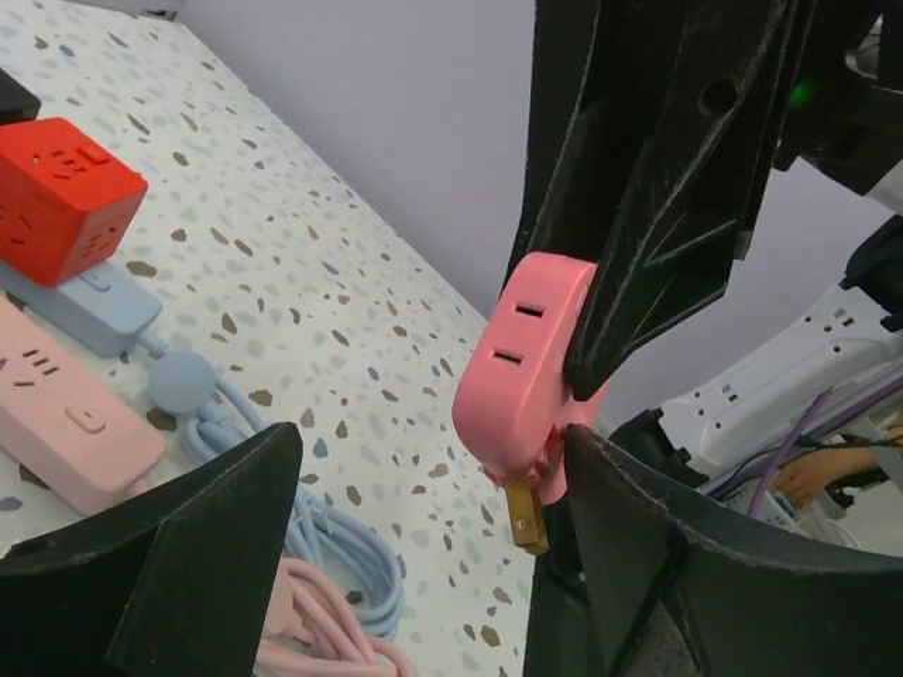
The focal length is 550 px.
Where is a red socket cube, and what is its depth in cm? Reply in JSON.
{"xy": [64, 191], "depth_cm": 27.4}
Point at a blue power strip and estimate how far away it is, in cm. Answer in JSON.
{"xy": [85, 302], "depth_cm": 31.3}
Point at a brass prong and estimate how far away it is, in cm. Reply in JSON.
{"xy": [529, 515], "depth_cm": 13.9}
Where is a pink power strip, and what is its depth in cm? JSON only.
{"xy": [57, 409], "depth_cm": 26.0}
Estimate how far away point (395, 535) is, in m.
0.405
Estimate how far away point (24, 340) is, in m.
0.271
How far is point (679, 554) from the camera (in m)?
0.072
